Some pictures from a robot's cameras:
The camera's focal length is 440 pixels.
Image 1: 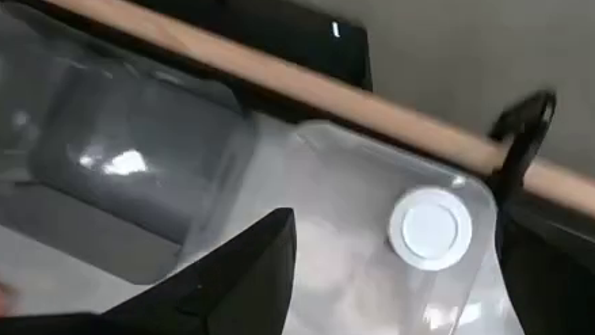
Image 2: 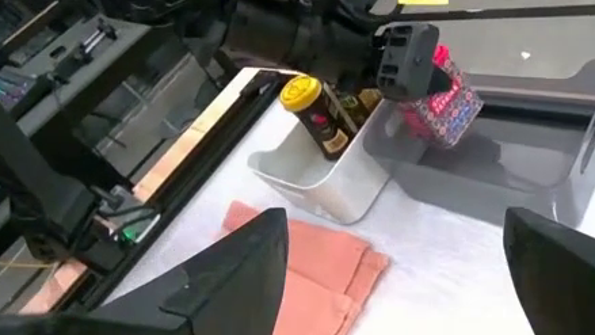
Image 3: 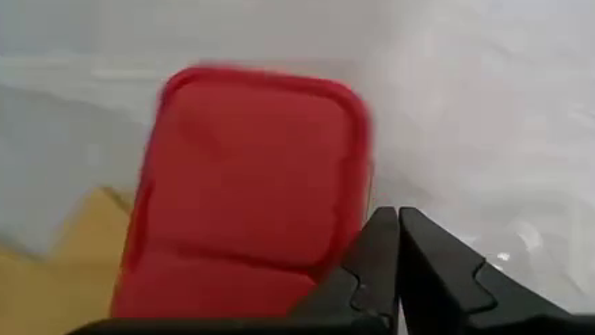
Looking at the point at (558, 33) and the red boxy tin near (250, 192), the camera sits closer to the red boxy tin near (250, 192).
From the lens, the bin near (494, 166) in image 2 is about 41.6 centimetres away.
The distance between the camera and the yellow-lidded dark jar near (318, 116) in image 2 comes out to 50.0 centimetres.
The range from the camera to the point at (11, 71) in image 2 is 118.9 centimetres.
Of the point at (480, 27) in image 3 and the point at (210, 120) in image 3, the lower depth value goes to the point at (210, 120) in image 3.
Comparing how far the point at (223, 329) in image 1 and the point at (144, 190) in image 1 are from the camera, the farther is the point at (144, 190) in image 1.
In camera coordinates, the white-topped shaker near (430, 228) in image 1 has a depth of 23.1 centimetres.
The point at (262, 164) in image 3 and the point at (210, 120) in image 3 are 1.5 centimetres apart.
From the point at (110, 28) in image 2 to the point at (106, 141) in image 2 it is 228.3 centimetres.
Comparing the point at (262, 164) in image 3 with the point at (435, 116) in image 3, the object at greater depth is the point at (435, 116) in image 3.
